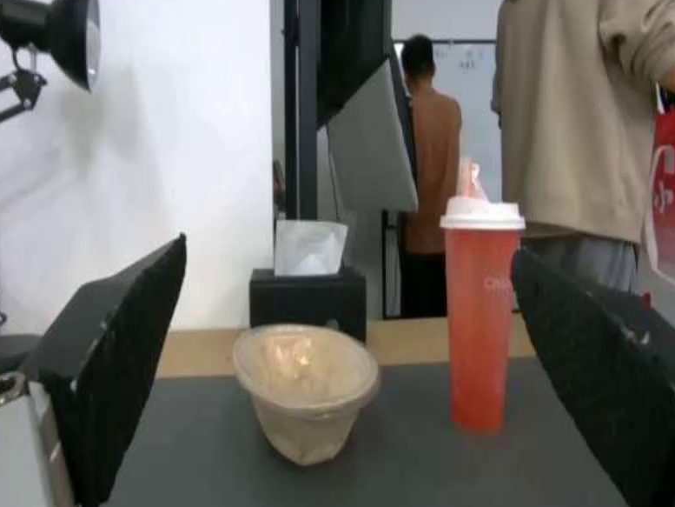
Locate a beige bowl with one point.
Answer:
(305, 388)

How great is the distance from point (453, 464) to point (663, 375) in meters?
0.366

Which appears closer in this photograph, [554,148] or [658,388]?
[658,388]

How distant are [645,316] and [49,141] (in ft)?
3.011

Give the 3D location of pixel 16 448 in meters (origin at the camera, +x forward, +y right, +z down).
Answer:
(0.063, -0.051, 0.023)

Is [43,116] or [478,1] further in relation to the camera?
[478,1]

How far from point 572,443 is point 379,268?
2374mm

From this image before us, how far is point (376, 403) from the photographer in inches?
20.84

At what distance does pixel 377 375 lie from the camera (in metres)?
0.414

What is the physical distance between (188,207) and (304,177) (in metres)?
0.263

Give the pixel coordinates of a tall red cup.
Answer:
(481, 331)

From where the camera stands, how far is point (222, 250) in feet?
2.700

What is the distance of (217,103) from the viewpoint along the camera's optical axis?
81.1 cm

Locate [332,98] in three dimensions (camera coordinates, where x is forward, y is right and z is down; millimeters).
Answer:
(1015, -15, -278)

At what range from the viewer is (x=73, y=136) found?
2.510 feet

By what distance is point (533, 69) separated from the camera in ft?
3.948

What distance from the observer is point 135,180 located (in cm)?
78.8

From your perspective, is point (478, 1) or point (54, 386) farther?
point (478, 1)

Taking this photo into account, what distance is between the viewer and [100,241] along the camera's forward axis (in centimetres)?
78.0
